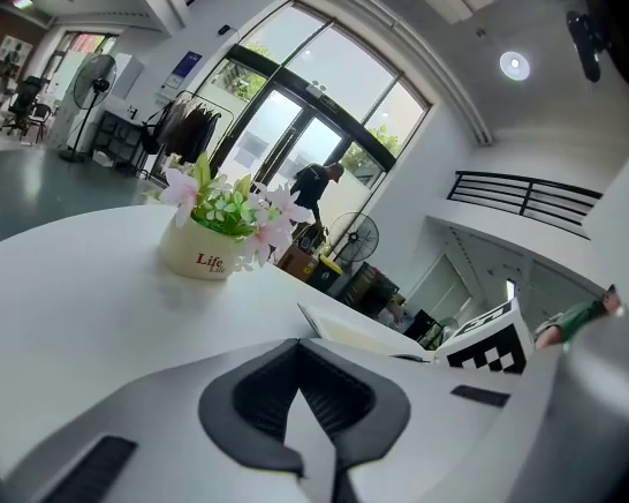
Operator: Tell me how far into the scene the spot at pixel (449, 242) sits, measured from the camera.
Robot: The camera sees the spot at pixel (449, 242) at a depth of 3.68 meters.
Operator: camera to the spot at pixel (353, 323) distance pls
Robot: The range from the camera to the spot at pixel (353, 323) is 0.48 meters.
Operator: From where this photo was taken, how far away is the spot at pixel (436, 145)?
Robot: The camera sees the spot at pixel (436, 145) at a depth of 2.85 meters.
